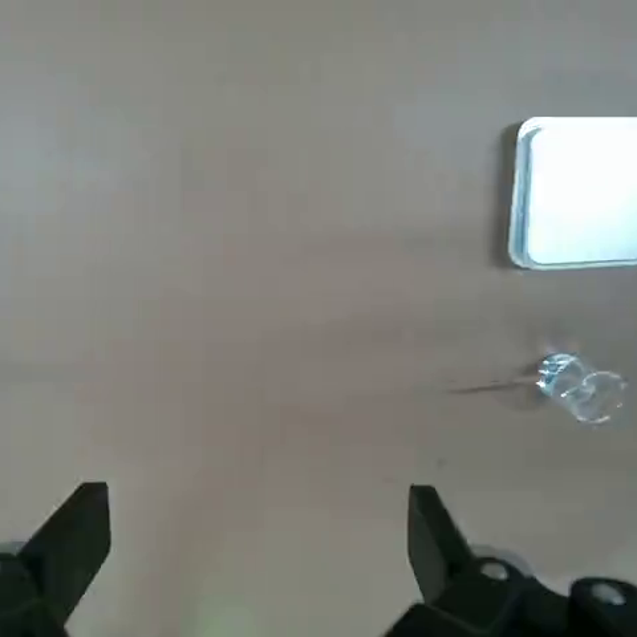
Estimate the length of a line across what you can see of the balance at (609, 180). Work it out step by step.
Actual size ≈ 14.7 cm
Endpoints: (609, 117), (609, 266)
Size in pixels = 266 - 117 = 149 px
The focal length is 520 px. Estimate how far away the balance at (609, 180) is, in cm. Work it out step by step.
Distance from the camera = focal length × actual size / size in pixels = 520 × 14.7 / 149 = 51.3 cm
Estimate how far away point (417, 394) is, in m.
0.59
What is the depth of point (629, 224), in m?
0.52
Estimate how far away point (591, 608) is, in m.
0.09
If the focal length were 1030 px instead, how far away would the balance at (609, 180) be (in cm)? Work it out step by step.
Distance from the camera = focal length × actual size / size in pixels = 1030 × 14.7 / 149 = 101.6 cm
